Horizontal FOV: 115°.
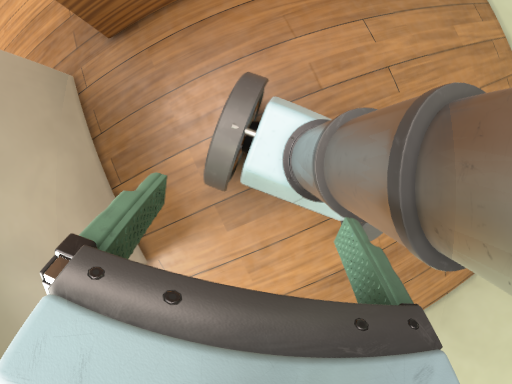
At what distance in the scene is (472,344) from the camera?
0.678m

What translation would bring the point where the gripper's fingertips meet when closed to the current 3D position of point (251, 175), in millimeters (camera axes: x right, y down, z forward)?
(-11, -52, 472)

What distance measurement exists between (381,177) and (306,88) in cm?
84.5

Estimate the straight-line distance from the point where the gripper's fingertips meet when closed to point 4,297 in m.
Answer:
0.611

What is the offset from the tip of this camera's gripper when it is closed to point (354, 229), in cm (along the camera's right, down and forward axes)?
(5.8, 1.1, -1.2)

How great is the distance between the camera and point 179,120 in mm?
928

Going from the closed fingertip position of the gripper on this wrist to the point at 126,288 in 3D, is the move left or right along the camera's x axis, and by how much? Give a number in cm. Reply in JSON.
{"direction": "left", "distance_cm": 3.1}

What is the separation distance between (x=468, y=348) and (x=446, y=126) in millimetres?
1218

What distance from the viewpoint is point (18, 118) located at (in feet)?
1.705

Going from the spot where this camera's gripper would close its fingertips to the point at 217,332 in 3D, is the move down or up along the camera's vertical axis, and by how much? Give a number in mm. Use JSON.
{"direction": "down", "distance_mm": 19}

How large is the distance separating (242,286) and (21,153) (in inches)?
37.72

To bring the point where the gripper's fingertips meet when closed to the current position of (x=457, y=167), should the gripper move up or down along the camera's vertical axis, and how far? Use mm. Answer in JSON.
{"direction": "up", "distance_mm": 24}

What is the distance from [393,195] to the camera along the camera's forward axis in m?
0.147

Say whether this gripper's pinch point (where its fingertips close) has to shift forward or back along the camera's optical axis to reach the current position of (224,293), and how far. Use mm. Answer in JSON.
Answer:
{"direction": "back", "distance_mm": 92}

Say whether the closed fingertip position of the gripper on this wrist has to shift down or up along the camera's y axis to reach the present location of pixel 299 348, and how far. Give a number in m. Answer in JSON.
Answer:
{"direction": "down", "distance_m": 0.024}

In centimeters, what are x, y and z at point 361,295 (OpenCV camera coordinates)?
(5.2, 5.1, 11.1)

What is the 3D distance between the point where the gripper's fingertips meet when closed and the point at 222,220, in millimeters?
848

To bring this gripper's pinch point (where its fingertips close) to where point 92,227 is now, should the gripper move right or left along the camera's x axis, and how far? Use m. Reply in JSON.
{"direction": "left", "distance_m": 0.063}

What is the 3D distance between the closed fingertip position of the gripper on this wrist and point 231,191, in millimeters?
821

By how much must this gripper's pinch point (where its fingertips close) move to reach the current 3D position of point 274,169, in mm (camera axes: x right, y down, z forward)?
(43, -63, 434)
